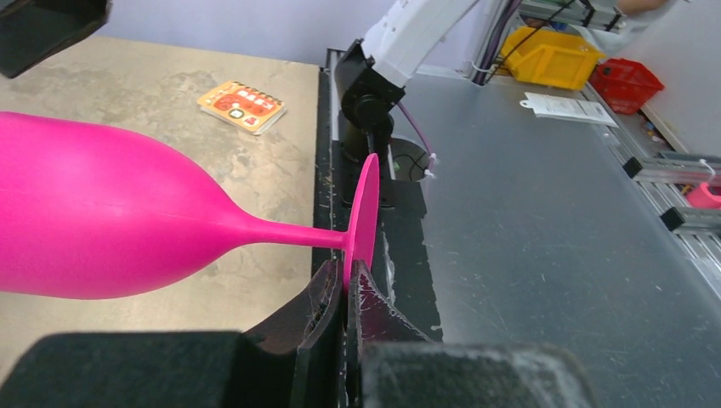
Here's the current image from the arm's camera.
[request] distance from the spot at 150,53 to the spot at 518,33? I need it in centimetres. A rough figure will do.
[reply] roughly 67 centimetres
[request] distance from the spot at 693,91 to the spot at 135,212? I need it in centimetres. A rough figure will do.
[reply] roughly 305 centimetres
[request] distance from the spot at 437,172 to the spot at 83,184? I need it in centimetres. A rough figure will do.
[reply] roughly 46 centimetres
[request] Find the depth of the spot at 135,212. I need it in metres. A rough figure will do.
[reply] roughly 0.14 metres
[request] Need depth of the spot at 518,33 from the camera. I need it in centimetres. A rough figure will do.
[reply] roughly 70 centimetres
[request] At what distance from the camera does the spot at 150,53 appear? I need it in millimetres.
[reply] roughly 609 millimetres
